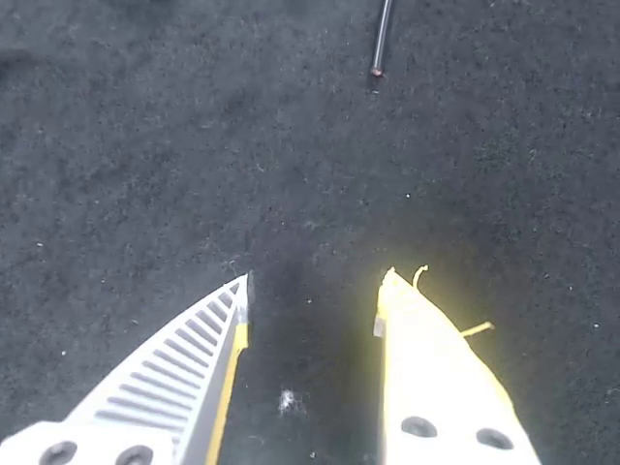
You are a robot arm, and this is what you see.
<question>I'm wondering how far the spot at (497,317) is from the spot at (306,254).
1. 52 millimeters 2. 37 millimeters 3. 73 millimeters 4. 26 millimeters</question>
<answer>3.</answer>
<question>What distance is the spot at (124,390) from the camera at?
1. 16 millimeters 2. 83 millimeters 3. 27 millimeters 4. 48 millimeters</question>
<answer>2.</answer>
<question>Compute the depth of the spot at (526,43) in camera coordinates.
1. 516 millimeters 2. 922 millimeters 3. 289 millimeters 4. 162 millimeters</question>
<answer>4.</answer>
